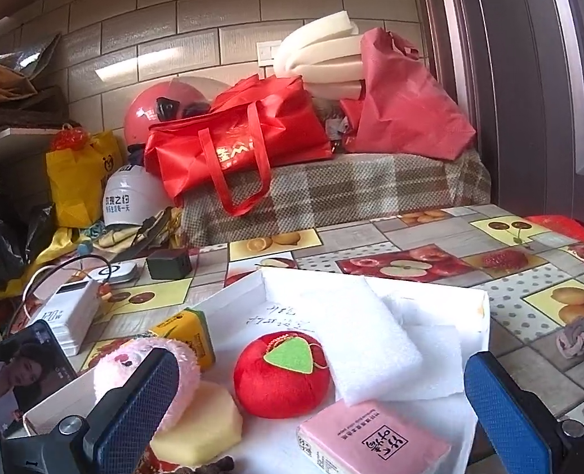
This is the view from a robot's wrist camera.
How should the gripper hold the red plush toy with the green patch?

Gently, around its sides.

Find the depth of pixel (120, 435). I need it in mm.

It's 68 millimetres away.

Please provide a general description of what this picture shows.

A gripper is positioned over an open white box holding plush toys, white foam and a pink package, on a table with a fruit-patterned covering, with red bags and helmets in the background.

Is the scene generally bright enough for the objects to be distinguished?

Yes, it is well lit.

